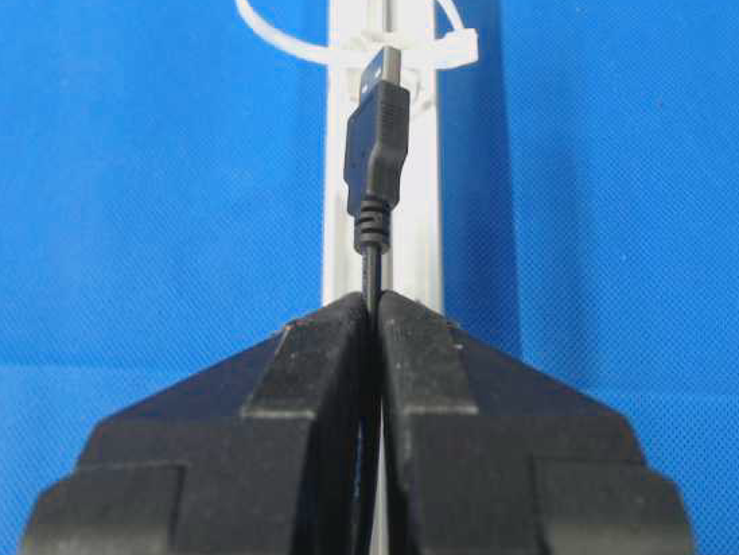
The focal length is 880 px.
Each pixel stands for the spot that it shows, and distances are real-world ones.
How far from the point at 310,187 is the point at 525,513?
7.55 inches

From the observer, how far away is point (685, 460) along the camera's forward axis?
21.8cm

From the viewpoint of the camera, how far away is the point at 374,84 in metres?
0.171

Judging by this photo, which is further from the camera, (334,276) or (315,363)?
(334,276)

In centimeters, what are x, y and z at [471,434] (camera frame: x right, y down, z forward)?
(0.9, 1.4, 7.9)

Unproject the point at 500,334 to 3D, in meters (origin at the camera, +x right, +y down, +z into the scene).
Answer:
(0.035, 0.015, 0.234)

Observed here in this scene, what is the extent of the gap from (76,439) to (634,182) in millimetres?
169

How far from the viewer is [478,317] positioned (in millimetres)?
236

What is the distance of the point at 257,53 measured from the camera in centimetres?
27.1

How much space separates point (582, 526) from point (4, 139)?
0.240 metres

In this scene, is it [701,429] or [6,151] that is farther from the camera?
[6,151]

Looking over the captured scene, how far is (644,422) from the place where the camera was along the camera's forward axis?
0.222 m

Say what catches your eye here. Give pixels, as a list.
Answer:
- wire (380, 171)

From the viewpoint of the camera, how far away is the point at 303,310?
23.9 cm

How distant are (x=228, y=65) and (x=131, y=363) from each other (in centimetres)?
9.7

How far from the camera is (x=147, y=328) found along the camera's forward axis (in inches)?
9.40

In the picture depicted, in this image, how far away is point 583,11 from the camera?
273 millimetres
